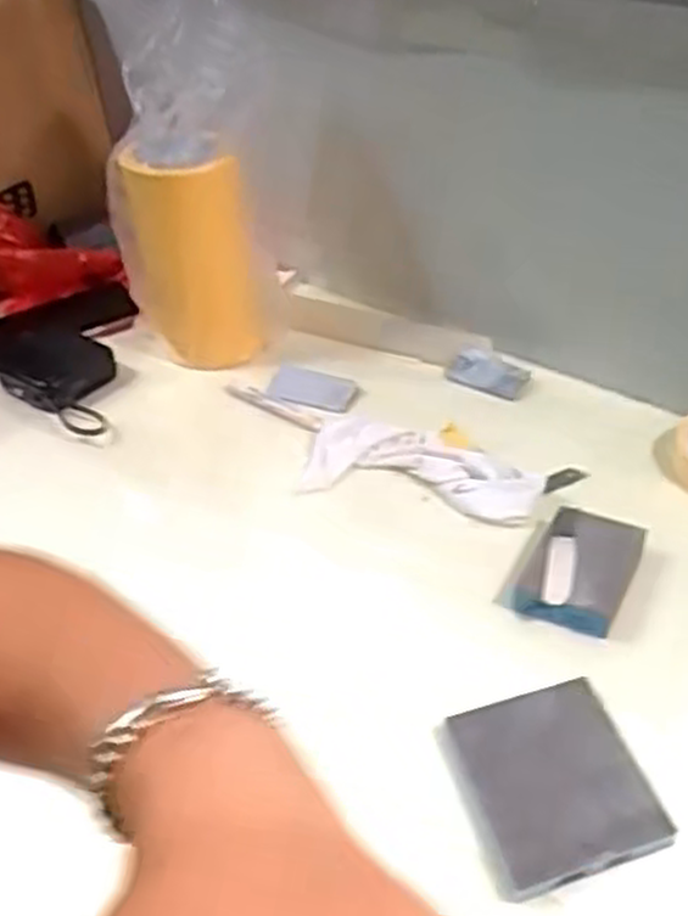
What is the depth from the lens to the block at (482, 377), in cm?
89.1
